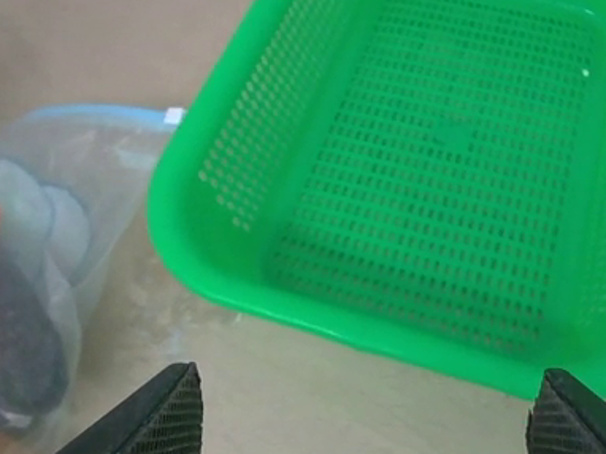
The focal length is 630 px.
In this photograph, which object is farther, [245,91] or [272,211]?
[272,211]

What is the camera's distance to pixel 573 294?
0.360m

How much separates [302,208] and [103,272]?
0.134 meters

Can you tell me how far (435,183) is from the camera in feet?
1.358

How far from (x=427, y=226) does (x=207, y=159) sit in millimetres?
148

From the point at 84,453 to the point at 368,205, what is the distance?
1.139 ft

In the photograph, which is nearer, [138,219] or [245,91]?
[245,91]

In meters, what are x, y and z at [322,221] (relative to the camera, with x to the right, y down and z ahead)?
(0.014, -0.004, 0.412)

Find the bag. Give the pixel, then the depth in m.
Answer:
(3, 272), 0.377 m

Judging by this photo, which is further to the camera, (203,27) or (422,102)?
(203,27)

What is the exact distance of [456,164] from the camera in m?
0.419

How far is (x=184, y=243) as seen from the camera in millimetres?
312

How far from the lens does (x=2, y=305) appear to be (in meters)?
0.367

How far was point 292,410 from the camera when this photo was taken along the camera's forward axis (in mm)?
361

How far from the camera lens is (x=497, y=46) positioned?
0.464 meters

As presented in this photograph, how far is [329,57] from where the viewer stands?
0.456m

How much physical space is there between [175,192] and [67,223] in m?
0.148

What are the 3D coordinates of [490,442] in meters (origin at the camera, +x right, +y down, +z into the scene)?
(0.103, 0.117, 0.338)
